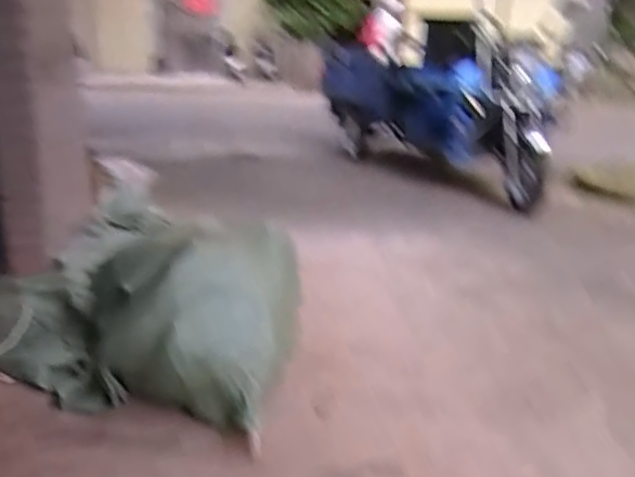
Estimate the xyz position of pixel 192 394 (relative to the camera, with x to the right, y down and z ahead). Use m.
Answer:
(-0.288, 0.358, 1.361)

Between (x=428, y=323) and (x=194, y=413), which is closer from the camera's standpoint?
(x=194, y=413)

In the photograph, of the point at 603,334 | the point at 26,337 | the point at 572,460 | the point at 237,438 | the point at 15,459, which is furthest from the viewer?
the point at 603,334

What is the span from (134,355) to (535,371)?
1196 millimetres

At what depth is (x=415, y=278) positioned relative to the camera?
2409 millimetres

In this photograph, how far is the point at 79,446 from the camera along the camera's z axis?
1254 mm

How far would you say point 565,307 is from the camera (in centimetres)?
216.8

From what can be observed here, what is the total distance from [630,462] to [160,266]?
124.2 centimetres

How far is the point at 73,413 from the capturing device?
4.458 ft

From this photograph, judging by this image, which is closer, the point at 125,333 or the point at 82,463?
the point at 82,463

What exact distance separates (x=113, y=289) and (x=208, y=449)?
0.455 metres

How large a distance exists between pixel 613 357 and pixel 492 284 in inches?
21.23

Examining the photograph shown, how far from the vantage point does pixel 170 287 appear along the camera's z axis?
4.644ft

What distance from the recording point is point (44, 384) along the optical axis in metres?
1.479

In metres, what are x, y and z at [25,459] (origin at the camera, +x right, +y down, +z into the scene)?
(-0.607, 0.458, 1.194)

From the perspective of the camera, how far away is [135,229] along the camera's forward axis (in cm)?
252.8

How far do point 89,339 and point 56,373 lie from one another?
14.1 centimetres

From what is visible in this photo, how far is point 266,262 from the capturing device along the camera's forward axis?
158.5 cm

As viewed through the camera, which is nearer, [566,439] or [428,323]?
[566,439]

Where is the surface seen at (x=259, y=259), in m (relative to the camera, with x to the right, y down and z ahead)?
(-0.152, 0.056, 1.567)

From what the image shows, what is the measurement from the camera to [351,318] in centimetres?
201.6

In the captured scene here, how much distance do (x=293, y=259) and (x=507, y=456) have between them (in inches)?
29.53

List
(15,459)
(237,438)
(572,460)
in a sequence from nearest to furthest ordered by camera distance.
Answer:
(15,459) < (237,438) < (572,460)
